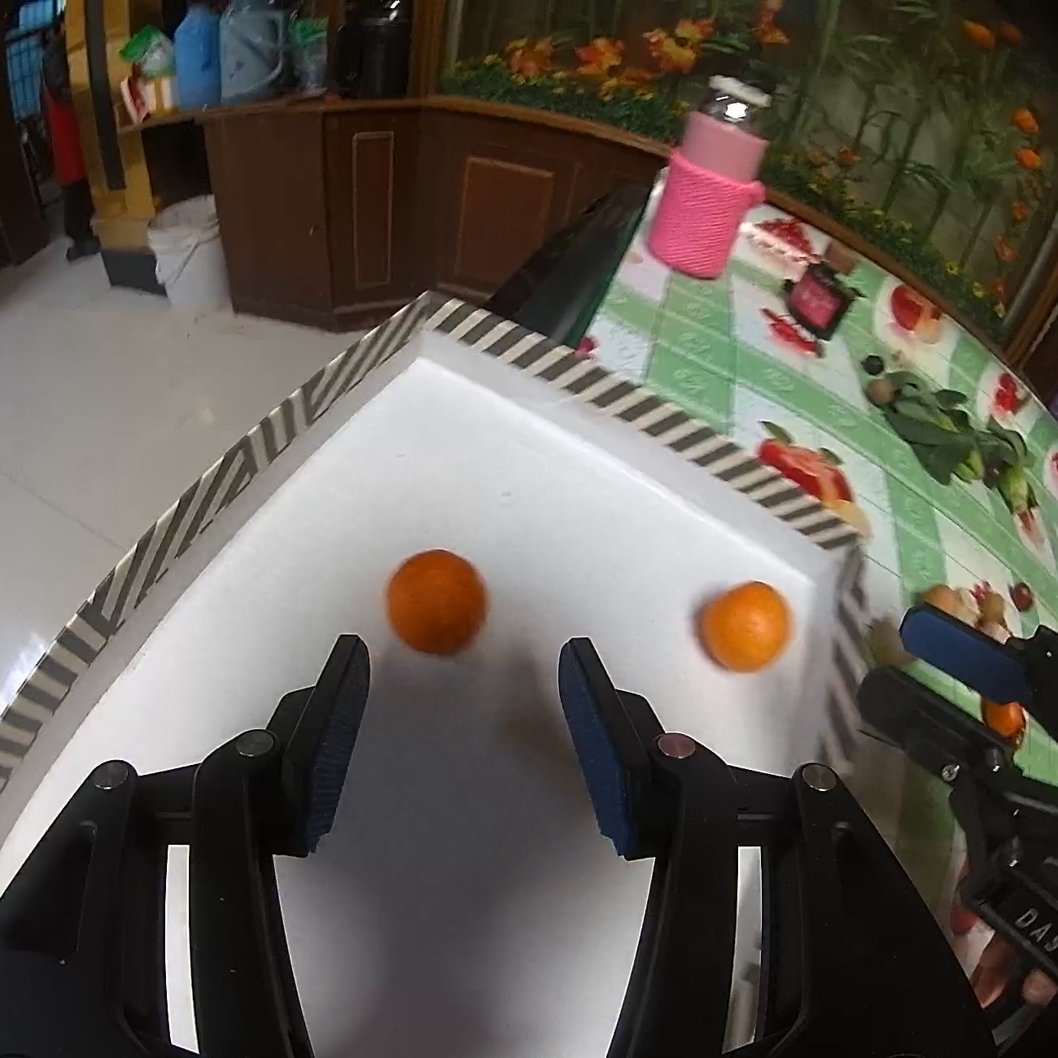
If the darker orange at <438, 601> slid steadily leftward across the picture while the pink knitted jar stayed put, would their side-to-side gap shrink at first? No.
For the darker orange at <438, 601> to have a larger x coordinate than the pink knitted jar, which way must the x-axis increase across the image: right or left? Left.
If detections are sorted by top-left-origin y in descending order, which comes first, the pink knitted jar or the darker orange at <438, 601>? The darker orange.
